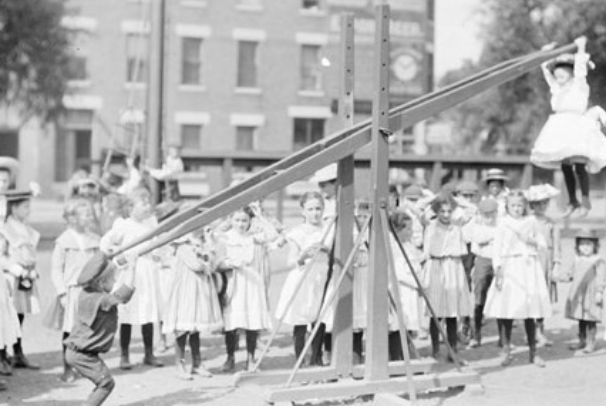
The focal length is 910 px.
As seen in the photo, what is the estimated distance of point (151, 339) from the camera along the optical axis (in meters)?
7.84

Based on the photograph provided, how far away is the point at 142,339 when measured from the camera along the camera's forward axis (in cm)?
843

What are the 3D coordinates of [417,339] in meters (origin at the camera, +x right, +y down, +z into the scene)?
(1.14, 1.35, 9.06)

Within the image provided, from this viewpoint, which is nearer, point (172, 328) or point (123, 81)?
point (172, 328)

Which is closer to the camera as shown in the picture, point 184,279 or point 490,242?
point 184,279

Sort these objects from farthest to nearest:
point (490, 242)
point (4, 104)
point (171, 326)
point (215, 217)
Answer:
point (4, 104), point (490, 242), point (171, 326), point (215, 217)

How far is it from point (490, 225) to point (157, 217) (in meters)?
3.21

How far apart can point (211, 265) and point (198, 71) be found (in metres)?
22.2

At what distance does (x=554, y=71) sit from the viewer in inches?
267

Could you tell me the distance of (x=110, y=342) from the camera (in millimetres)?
5989

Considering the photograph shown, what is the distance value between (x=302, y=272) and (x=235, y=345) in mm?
869

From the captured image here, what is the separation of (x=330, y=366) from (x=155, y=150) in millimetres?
7616

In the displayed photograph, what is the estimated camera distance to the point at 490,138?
3146 centimetres

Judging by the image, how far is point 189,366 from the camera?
303 inches

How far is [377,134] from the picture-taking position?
637 centimetres

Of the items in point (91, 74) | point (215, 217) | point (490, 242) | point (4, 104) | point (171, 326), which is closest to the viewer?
point (215, 217)

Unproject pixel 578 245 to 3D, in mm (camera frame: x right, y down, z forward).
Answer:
(2680, 418, 8796)

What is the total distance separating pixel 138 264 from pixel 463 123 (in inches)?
1179

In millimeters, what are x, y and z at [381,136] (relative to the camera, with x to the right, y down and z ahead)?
(555, -470, 6397)

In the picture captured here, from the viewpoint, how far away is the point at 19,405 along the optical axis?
21.2 feet

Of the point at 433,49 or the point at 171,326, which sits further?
the point at 433,49

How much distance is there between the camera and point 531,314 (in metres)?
7.71

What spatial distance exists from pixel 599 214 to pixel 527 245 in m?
19.7
